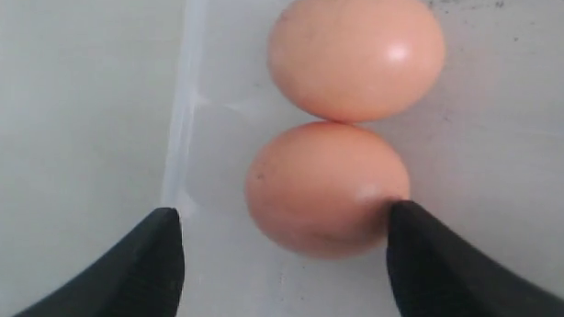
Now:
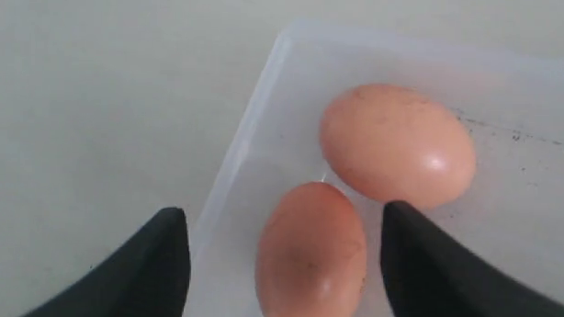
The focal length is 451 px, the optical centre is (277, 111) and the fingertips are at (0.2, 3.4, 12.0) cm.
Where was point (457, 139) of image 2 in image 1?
[406, 17]
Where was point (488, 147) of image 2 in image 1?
[469, 25]
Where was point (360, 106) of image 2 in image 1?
[287, 27]
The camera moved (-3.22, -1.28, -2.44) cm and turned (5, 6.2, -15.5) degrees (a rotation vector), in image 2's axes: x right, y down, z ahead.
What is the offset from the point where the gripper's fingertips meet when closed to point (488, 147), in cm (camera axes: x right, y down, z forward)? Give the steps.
Match in image 1: (469, 25)
Lens distortion: small
Corrected for the turn = (469, 25) rotated by (-5, -6.2, 15.5) degrees = (423, 113)
Disparity in x = 423 − 488 = -65 px
Pixels from centre = 423 − 277 = 146 px
Depth = (focal length × move right − pixels from centre × move ahead) / disparity = (451 × (-3.22) − 146 × (-2.44)) / (-65) = (-1452.22 − (-356.24)) / (-65) = -1095.98 / (-65) = 16.9 cm
Right of the camera = (x − centre x) × depth / focal length = (488 − 277) × 16.9 / 451 = 7.9 cm
Down from the camera = (y − centre y) × depth / focal length = (147 − 111) × 16.9 / 451 = 1.3 cm
From the fingertips = (right, down, depth) − fingertips = (7.9, 1.3, 16.9) − (0.2, 3.4, 12.0) = (7.7, -2.1, 4.9) cm
Is that point where the fingertips would close? no
